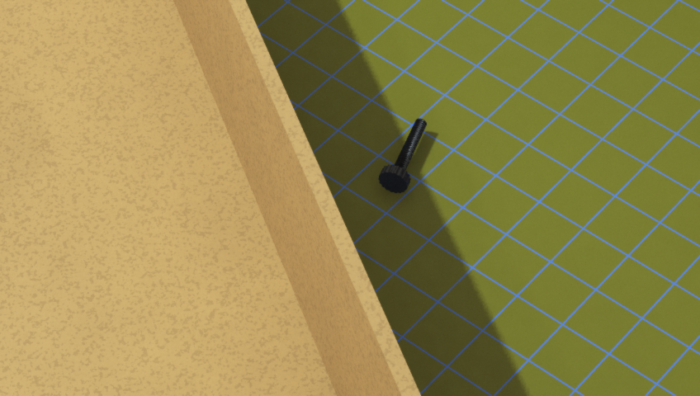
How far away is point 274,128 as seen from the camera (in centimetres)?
60.4

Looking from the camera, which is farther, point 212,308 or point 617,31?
point 617,31

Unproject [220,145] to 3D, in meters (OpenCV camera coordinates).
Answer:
(-0.041, -0.017, 0.681)

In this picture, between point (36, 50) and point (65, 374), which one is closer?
point (65, 374)

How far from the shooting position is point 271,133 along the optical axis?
0.609 meters

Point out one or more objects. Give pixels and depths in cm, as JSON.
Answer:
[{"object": "bolt", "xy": [397, 172], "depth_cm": 66.5}]

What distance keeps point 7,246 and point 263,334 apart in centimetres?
8.6

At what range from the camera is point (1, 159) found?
67.8 cm

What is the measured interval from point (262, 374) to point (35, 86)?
0.138 m

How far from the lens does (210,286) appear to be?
2.115ft

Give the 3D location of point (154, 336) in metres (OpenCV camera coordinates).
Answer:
(-0.058, 0.041, 0.633)

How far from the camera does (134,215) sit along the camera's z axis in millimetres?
663

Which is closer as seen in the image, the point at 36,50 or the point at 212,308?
the point at 212,308

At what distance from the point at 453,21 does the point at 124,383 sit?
180mm

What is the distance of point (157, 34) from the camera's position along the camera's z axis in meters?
0.713

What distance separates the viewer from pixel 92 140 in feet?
2.240

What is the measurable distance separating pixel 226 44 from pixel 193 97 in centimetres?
5.3

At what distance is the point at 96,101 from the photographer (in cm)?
69.4
